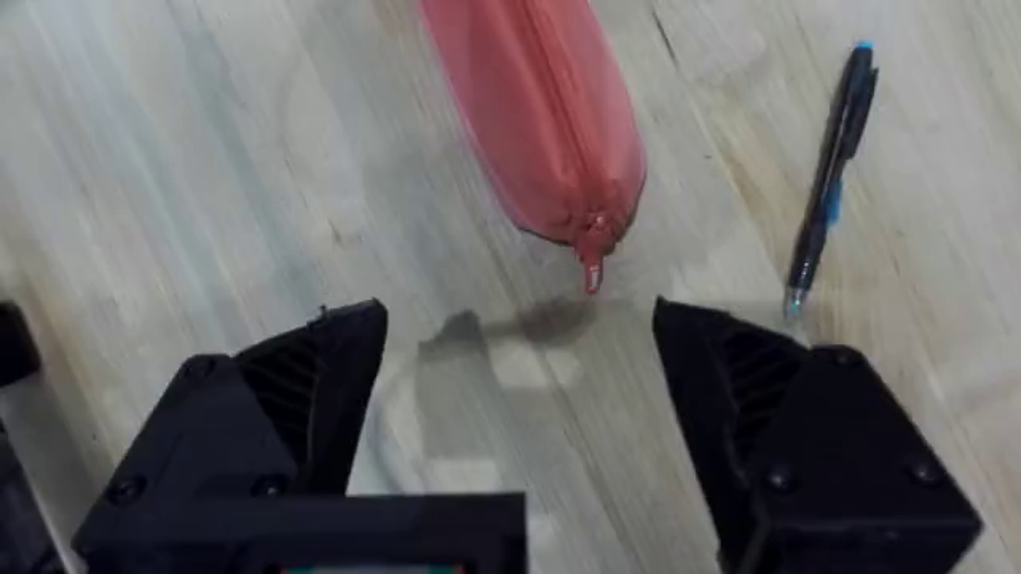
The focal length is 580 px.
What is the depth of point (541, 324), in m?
0.32
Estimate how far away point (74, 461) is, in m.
0.35
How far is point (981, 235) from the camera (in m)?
0.30
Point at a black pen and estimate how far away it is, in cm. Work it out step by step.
Location: (830, 176)
Endpoints: (790, 315), (869, 41)
Span in pixels = √((869 − 790)² + (315 − 41)²) = 285 px
True span ≈ 14.5 cm
Distance from the camera = focal length × true span ÷ span in pixels = 580 × 14.5 ÷ 285 = 29.5 cm
